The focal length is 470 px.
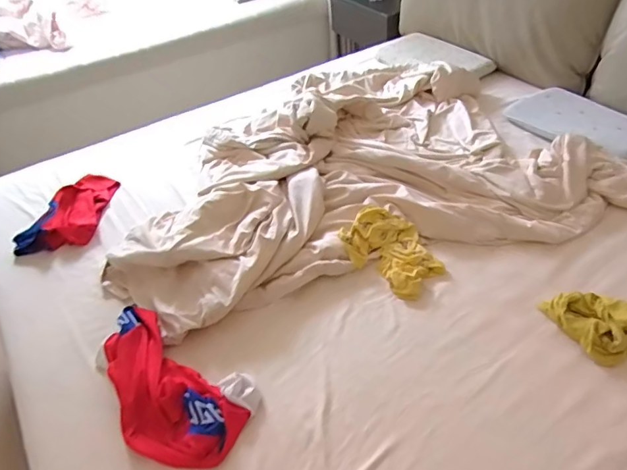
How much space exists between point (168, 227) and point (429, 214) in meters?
0.69

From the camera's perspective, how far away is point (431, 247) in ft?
3.99

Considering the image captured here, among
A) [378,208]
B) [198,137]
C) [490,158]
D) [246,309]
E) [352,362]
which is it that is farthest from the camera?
[198,137]

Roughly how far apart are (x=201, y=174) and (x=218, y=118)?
0.35 meters

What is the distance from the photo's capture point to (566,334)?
0.99m

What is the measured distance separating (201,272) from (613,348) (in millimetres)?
913

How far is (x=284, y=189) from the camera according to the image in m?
1.33

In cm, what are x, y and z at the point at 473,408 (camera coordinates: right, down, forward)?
(31.1, 33.6, 90.7)

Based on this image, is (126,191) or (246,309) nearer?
(246,309)

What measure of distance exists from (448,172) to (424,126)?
355mm

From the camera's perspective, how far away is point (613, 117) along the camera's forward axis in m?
1.52

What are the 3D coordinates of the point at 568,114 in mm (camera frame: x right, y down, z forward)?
(841, -399, 1528)

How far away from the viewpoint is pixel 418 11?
215.1cm

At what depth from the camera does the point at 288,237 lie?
1.20 m

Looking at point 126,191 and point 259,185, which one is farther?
point 126,191

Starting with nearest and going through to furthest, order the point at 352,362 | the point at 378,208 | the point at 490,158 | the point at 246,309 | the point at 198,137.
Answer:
1. the point at 352,362
2. the point at 246,309
3. the point at 378,208
4. the point at 490,158
5. the point at 198,137

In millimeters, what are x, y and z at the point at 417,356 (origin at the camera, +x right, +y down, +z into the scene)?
(221, 258, 1000)

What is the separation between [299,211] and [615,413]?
827 millimetres

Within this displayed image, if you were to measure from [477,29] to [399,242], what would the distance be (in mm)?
1192

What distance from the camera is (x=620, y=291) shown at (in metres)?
1.09

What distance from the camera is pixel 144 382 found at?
3.141 feet

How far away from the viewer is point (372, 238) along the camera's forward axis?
1222 mm
